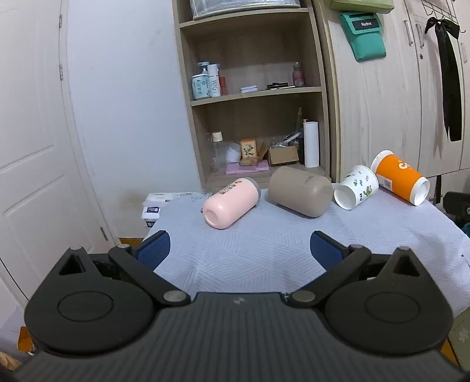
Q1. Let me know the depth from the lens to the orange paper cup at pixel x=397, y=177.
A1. 36.9 centimeters.

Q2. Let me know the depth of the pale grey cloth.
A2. 31.0 centimeters.

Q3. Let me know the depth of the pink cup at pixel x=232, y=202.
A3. 38.0 centimeters.

